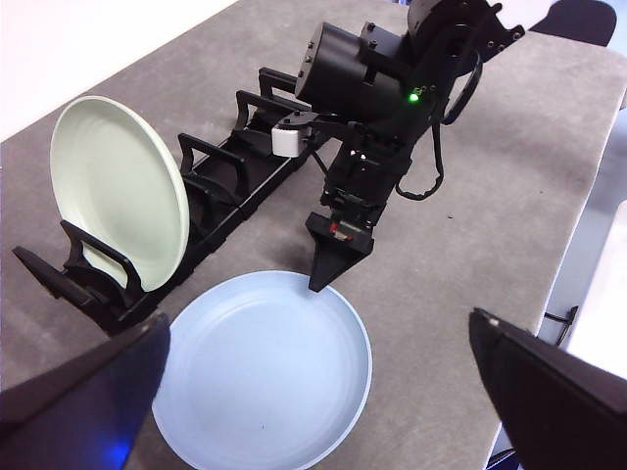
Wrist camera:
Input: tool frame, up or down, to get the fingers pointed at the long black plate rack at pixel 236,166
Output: Down.
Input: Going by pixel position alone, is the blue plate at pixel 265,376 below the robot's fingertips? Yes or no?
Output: Yes.
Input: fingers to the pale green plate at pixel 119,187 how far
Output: 16.0 inches.
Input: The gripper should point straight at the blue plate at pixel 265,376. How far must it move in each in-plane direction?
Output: Left by 2.1 inches, then down by 7.9 inches.
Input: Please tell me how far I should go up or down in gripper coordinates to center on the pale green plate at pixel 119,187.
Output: Down by 1.8 inches.
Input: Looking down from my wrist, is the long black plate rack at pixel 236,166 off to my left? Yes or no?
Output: Yes.
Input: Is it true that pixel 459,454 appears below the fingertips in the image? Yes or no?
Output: Yes.
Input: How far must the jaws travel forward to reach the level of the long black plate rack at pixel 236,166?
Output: 16.0 inches.
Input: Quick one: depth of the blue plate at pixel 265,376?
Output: 16.7 inches.
